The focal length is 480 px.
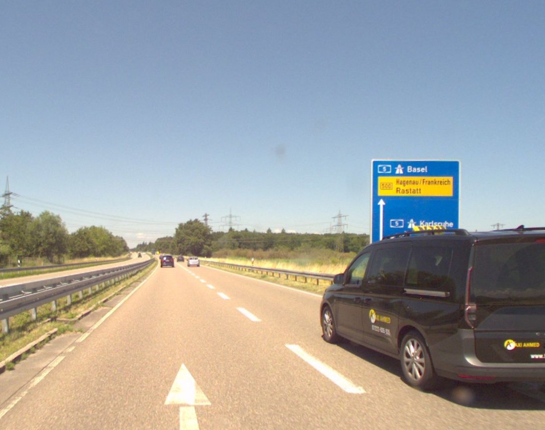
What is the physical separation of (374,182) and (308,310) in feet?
26.2

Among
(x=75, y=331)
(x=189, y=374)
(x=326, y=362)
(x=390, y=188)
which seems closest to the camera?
(x=189, y=374)

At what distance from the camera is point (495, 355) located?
185 inches

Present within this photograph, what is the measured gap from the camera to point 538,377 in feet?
14.0

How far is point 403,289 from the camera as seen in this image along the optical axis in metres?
6.18

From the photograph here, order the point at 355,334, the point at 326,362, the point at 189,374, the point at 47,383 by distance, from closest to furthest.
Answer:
the point at 47,383
the point at 189,374
the point at 326,362
the point at 355,334

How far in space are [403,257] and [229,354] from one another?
280 centimetres

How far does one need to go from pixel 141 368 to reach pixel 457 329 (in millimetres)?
3695

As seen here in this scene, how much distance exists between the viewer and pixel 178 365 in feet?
20.4

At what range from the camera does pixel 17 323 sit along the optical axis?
8898mm

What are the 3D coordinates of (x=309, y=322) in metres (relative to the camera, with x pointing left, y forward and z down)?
(-0.72, 10.90, 2.36)

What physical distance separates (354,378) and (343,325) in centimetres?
205

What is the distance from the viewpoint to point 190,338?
27.9ft

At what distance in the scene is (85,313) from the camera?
11711 millimetres

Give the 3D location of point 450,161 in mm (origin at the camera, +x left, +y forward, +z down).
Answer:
(-6343, 20305, -1920)

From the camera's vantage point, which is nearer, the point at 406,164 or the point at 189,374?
the point at 189,374

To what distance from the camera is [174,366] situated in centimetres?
626

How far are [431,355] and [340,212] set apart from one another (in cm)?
1459

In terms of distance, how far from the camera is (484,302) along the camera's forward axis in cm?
485

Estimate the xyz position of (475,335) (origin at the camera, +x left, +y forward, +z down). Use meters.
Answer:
(-1.77, 4.83, 1.10)

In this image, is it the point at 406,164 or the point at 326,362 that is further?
the point at 406,164

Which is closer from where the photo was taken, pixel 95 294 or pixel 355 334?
pixel 355 334

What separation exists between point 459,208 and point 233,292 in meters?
9.01
